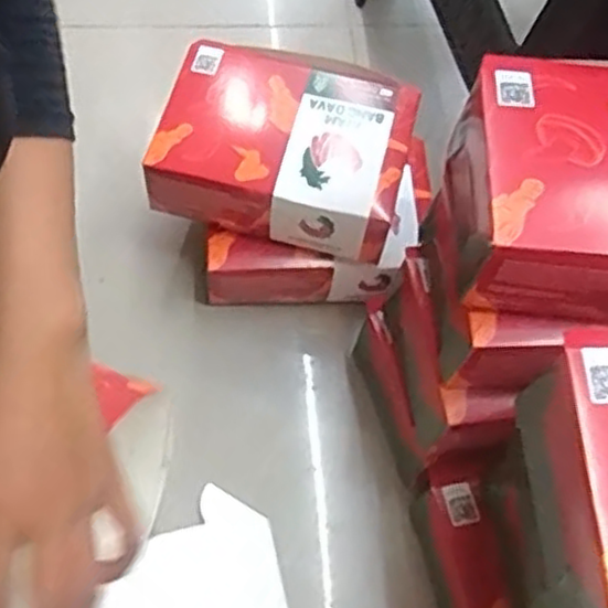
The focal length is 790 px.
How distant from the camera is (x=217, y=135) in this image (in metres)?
0.534

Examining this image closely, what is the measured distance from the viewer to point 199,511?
1.820ft

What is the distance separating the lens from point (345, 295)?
2.020 feet

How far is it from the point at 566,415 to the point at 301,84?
31.4 cm

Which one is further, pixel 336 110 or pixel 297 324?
pixel 297 324

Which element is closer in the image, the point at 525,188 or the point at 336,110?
the point at 525,188

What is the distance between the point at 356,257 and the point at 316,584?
0.747 feet

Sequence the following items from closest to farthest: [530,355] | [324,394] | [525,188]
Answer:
[525,188], [530,355], [324,394]

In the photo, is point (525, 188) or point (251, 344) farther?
point (251, 344)

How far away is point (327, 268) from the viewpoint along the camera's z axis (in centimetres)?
58.1

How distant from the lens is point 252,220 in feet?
1.809

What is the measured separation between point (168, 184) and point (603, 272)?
29.0 cm

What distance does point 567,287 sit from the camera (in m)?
0.392

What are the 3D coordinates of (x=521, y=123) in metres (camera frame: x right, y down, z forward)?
(0.109, -0.093, 0.403)

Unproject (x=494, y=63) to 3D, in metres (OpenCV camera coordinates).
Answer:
(0.100, -0.129, 0.419)

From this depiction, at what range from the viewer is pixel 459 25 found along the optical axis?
0.603 m

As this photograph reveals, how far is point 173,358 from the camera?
60.4cm

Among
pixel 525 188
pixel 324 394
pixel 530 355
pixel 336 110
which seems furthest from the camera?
pixel 324 394

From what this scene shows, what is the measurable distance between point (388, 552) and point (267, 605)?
0.101 m

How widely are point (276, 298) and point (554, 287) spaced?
0.255m

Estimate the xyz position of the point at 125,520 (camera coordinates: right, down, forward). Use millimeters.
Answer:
(-83, 98, 367)

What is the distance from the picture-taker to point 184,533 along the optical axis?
54.2 cm

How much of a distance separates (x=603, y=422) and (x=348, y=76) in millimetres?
322
